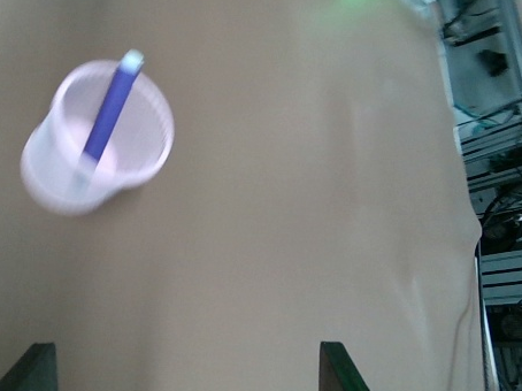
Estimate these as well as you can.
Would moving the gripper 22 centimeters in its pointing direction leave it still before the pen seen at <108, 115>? no
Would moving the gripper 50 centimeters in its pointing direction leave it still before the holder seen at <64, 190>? no
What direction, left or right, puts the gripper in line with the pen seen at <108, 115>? left
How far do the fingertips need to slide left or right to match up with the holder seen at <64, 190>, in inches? left 4.3 inches
